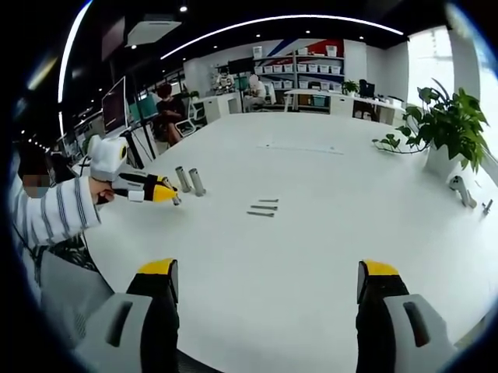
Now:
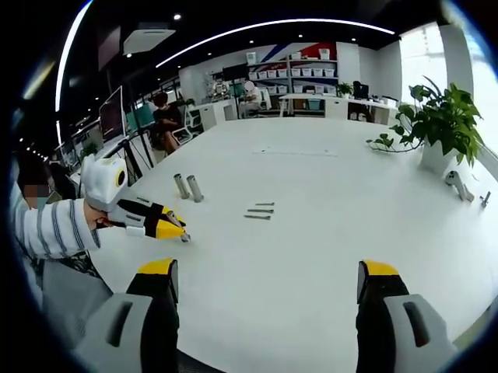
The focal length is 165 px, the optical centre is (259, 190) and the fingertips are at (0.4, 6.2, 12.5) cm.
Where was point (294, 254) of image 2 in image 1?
[297, 253]
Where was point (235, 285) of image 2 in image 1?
[236, 282]
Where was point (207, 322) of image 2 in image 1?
[207, 319]
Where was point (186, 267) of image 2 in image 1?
[186, 262]
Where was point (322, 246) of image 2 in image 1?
[326, 246]
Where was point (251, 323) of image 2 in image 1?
[252, 322]
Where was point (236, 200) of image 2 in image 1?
[240, 194]
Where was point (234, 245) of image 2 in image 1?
[236, 242]
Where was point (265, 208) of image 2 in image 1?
[268, 204]
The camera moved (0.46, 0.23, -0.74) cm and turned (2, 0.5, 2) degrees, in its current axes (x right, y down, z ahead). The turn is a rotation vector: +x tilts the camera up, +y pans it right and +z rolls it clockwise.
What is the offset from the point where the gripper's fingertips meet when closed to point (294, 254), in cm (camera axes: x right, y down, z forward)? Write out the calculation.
In image 1: (297, 253)
Lens distortion: small
With the camera's turn undone = (297, 253) rotated by (-2, -0.5, -2) degrees = (298, 258)
Parallax in x = 298 − 294 = 4 px, too small to triangulate
Estimated depth ≈ 23.9 cm
Right of the camera ≈ 5.4 cm
Down from the camera ≈ 10.0 cm
Offset = (right, down, depth) − fingertips = (5.4, 10.0, 23.9) − (0.4, 6.2, 12.5) = (5.0, 3.8, 11.4) cm
Between the fingers? no
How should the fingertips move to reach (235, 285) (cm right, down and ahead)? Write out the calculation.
In image 1: (236, 282)
Lens distortion: too large to triangulate
Estimated depth ≈ 20.7 cm
Right of the camera ≈ -3.5 cm
Down from the camera ≈ 13.7 cm
Offset = (right, down, depth) − fingertips = (-3.5, 13.7, 20.7) − (0.4, 6.2, 12.5) = (-3.9, 7.5, 8.2) cm
Between the fingers? no
